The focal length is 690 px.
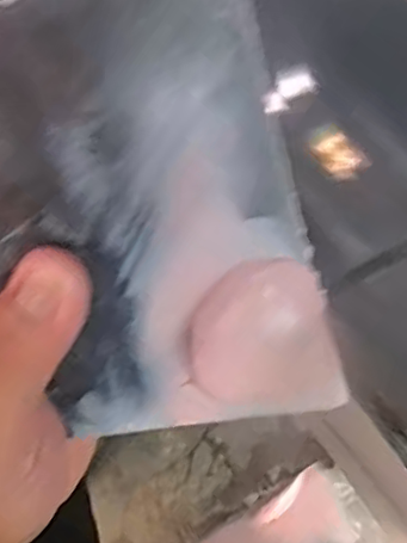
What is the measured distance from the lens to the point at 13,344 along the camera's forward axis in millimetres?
173

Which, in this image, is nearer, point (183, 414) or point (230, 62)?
point (230, 62)

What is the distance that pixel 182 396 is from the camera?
0.209 m

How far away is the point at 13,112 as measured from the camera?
149mm

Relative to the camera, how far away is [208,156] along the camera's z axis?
0.156 meters

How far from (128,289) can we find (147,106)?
0.054 metres

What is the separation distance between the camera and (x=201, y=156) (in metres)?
0.157

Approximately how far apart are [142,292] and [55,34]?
2.83 inches

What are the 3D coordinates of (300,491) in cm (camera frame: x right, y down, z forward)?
(4.9, 11.1, 35.3)

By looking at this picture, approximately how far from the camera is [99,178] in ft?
0.526

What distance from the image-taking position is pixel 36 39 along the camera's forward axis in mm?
138

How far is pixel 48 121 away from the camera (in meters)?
0.149

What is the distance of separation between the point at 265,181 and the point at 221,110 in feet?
0.070

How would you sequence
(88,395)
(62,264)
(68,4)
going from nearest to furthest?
(68,4) → (62,264) → (88,395)

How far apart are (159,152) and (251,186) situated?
0.023m

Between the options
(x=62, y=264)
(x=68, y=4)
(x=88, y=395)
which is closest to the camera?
(x=68, y=4)

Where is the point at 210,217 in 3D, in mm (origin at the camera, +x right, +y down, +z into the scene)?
(2, -13, 167)

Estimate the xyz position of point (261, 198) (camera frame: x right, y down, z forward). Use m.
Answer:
(0.014, -0.017, 0.164)

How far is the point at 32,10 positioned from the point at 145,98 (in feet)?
0.092

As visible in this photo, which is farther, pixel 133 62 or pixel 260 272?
pixel 260 272

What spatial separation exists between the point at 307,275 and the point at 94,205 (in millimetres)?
56

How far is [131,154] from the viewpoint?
156mm

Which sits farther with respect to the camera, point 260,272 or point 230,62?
point 260,272
